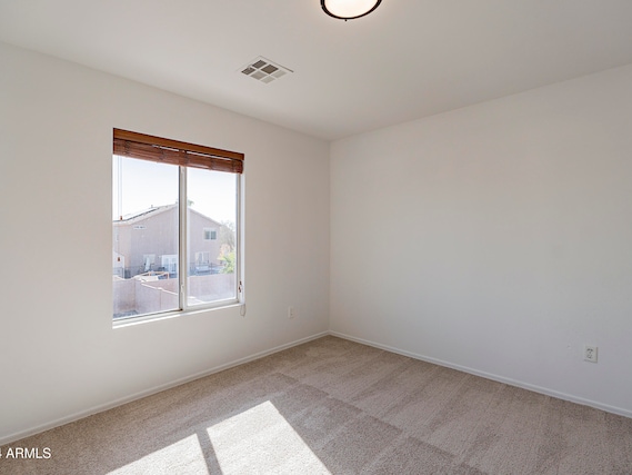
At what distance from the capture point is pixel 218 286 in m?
3.41

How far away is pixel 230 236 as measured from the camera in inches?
139

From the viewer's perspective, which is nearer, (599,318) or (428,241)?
(599,318)

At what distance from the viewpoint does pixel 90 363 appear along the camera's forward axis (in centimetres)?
252

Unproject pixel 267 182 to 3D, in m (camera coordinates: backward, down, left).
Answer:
(-3.71, -0.62, 0.55)

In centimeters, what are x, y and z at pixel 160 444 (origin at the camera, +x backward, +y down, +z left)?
(-215, 134, 101)

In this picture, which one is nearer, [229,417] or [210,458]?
[210,458]

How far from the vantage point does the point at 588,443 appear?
207cm

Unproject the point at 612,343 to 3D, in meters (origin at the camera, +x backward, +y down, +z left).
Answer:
(-2.43, 0.82, -2.30)

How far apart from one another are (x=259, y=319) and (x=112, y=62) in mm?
2660

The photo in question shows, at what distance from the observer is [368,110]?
10.9 feet

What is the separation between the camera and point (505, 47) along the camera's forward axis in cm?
218

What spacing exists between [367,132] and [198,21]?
8.09 ft

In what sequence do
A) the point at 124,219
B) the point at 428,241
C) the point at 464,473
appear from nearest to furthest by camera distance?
the point at 464,473, the point at 124,219, the point at 428,241

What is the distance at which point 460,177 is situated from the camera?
10.7 ft

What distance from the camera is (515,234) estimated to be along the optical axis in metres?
2.91

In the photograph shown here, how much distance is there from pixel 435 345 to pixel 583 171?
2.09 m

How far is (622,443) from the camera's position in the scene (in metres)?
2.06

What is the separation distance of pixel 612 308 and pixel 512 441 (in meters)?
1.32

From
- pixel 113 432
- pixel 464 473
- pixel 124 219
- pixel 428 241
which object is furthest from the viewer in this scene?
pixel 428 241

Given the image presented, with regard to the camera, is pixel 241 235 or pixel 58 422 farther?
pixel 241 235

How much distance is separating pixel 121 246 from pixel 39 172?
2.46ft

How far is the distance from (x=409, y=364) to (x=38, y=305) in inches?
127
